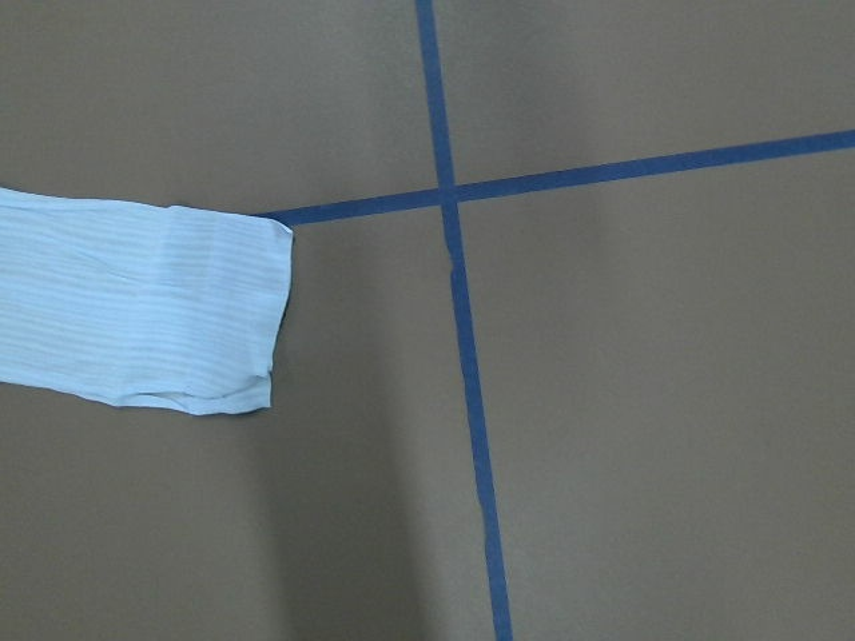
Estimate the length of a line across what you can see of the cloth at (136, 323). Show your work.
Actual size ≈ 12.2 cm
Edges: (128, 405), (148, 206)
Apparent size = √((148 - 128)² + (405 - 206)²) = 200 px
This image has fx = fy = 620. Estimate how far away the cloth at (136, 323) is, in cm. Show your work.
Depth = focal length × actual size / apparent size = 620 × 12.2 / 200 = 37.8 cm
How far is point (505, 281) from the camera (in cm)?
36.2
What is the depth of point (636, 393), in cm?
35.6
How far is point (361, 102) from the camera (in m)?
0.368
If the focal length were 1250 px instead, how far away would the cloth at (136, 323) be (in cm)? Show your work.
Depth = focal length × actual size / apparent size = 1250 × 12.2 / 200 = 76.2 cm
